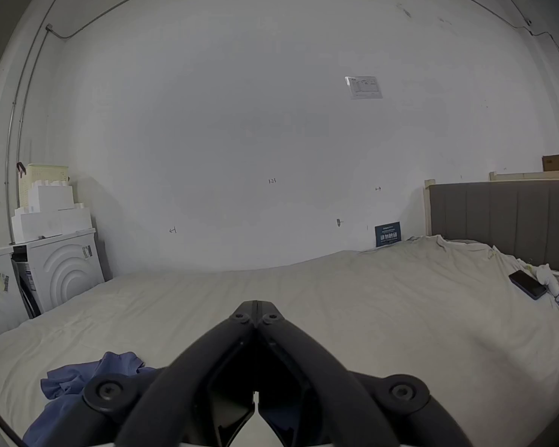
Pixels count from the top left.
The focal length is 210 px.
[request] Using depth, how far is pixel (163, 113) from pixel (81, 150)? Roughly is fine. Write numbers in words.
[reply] Eighty-three centimetres
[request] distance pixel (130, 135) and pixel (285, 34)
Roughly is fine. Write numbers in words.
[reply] One hundred twenty-six centimetres
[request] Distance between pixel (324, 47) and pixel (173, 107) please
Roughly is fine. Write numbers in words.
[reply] One hundred six centimetres
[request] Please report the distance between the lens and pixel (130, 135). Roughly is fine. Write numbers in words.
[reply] One hundred twelve centimetres
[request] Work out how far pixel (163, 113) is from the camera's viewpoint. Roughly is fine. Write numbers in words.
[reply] One hundred ten centimetres
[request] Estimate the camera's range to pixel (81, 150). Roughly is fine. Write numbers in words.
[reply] One hundred twelve centimetres
